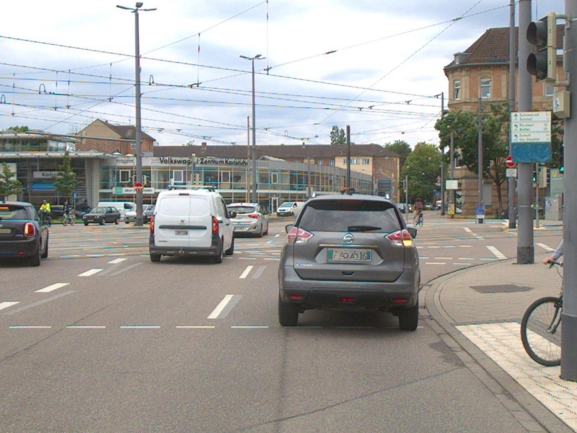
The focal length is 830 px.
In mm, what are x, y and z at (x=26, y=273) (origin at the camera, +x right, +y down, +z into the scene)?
(-5579, 1165, 17731)

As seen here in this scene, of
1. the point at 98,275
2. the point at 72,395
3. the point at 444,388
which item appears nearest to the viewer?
the point at 72,395

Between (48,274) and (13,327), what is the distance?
7.37 meters

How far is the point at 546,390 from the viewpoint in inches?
279

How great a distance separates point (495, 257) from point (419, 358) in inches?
624

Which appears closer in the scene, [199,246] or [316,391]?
[316,391]

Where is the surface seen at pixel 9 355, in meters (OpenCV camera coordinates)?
(-2.86, 1.36, 8.53)

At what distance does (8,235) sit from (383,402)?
13.7 metres

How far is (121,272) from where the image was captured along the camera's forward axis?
18.4 m

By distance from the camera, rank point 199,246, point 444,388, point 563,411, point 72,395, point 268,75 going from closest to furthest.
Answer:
point 563,411 → point 72,395 → point 444,388 → point 199,246 → point 268,75

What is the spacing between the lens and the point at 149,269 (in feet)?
62.4

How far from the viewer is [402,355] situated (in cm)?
898

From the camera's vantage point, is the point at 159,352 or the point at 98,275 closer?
the point at 159,352

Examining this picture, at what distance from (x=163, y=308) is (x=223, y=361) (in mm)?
4345

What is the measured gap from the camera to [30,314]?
11.8 m

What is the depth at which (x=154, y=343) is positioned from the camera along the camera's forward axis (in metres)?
9.47

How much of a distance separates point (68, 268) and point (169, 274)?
268 cm

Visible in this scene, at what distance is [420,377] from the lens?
7760 millimetres

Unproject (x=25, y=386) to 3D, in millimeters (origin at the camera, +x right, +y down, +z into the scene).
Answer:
(-2215, 1364, 7016)

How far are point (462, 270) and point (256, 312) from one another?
9014 mm

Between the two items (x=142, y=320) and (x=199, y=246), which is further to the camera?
(x=199, y=246)

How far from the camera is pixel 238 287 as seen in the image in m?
15.7

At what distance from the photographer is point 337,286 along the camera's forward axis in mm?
9769
